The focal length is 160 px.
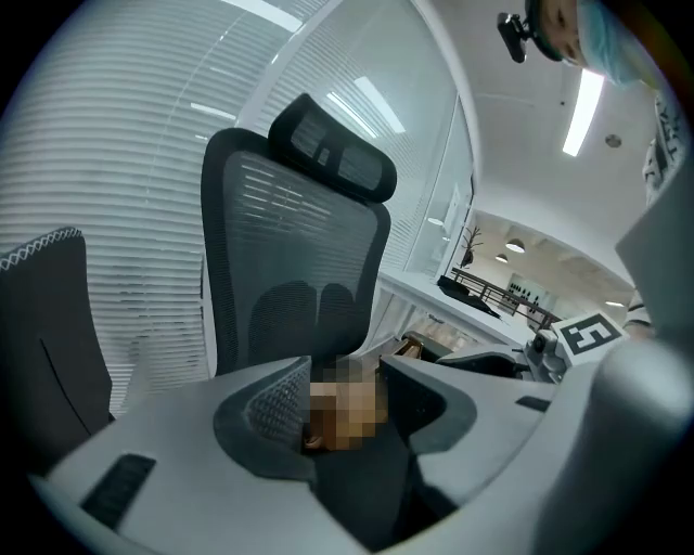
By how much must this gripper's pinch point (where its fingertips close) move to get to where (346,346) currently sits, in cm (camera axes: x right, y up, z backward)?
(-0.6, -16.7, -39.2)

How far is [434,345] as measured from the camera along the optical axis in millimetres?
456

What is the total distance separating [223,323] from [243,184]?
246 millimetres

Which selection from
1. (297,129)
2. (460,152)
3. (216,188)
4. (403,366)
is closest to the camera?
(403,366)

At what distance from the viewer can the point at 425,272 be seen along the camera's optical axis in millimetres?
1625

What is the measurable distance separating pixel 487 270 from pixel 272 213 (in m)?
5.247

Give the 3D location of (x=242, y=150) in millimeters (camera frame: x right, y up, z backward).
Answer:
(-183, 226, -217)

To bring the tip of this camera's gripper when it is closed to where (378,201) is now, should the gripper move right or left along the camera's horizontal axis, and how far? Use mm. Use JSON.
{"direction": "right", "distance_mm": 90}

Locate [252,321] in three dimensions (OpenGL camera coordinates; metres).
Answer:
(-0.176, -0.082, -0.279)

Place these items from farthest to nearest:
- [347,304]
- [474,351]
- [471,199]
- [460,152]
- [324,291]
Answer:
[471,199] → [460,152] → [347,304] → [324,291] → [474,351]

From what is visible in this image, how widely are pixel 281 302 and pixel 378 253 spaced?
1.136 ft

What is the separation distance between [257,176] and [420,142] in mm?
897

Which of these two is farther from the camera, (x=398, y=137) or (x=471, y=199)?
(x=471, y=199)

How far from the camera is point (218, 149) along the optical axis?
0.184m

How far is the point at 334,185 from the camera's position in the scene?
0.375m

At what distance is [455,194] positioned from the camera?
1.392 metres

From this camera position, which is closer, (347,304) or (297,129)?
(297,129)

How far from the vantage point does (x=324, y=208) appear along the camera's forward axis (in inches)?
14.59

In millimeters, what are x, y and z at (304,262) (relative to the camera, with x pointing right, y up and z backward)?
(-91, 33, -351)

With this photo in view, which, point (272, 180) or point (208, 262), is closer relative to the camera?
point (208, 262)

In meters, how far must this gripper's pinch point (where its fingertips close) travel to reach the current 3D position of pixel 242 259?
0.262

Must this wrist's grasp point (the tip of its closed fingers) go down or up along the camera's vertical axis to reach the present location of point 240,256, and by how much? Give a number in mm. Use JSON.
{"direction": "up", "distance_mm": 92}

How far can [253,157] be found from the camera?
0.237 m

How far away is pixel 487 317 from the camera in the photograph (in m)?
0.619

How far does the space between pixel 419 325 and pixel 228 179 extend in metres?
2.517

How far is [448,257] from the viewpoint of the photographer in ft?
7.661

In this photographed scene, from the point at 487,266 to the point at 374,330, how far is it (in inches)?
174.14
